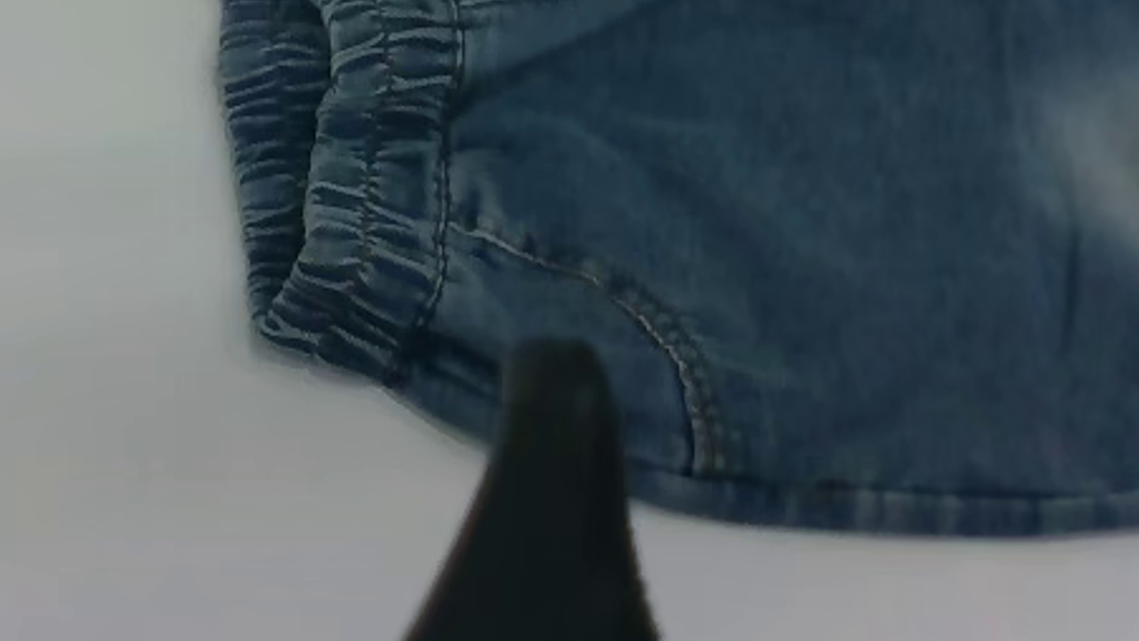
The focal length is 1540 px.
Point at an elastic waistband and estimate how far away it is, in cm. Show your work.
Location: (339, 51)
Edges: (224, 87), (460, 57)
Size in the image = √((460 − 224)² + (87 − 57)²) = 238 px
Actual size ≈ 7.5 cm
Depth = focal length × actual size ÷ size in the image = 1540 × 7.5 ÷ 238 = 48.5 cm
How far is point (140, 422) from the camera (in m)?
0.435
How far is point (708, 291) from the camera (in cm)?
46.6
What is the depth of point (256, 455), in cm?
43.3
